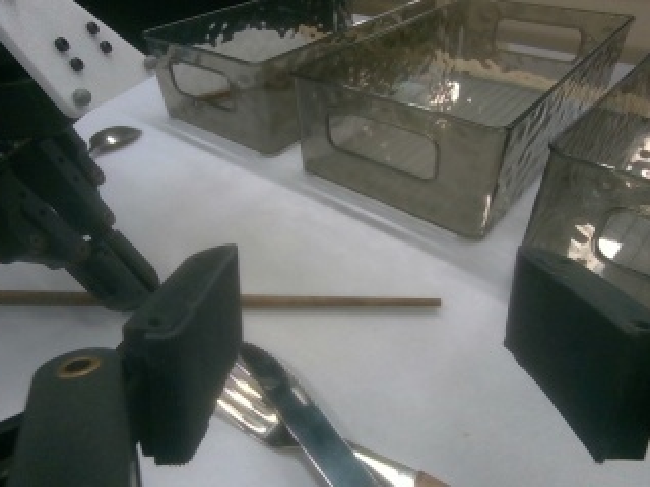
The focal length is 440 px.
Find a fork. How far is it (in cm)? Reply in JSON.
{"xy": [246, 410], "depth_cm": 19.4}
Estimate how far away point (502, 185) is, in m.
0.26
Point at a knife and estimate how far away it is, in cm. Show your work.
Location: (334, 459)
Endpoints: (291, 430), (318, 408)
Apparent size = sqrt((318 - 291)^2 + (430 - 408)^2) = 35 px
Real size ≈ 1.3 cm
Depth = focal length * real size / apparent size = 440 * 1.3 / 35 = 16.3 cm
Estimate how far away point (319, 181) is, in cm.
33.0
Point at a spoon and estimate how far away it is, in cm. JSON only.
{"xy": [112, 136], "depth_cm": 39.7}
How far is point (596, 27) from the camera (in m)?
0.39
